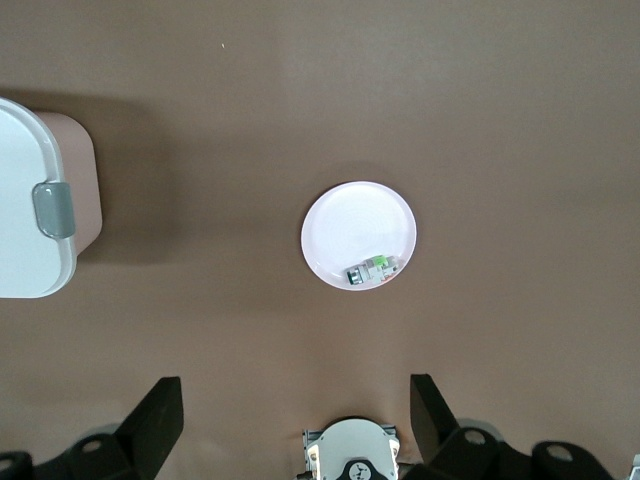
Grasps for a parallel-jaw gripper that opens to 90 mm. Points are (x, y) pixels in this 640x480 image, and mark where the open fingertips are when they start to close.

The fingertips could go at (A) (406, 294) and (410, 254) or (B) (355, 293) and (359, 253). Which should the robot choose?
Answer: B

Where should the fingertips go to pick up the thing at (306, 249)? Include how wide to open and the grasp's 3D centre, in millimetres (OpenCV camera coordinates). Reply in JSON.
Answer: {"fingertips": [[300, 259], [323, 249]], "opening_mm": 42, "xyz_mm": [-16, 21, 635]}

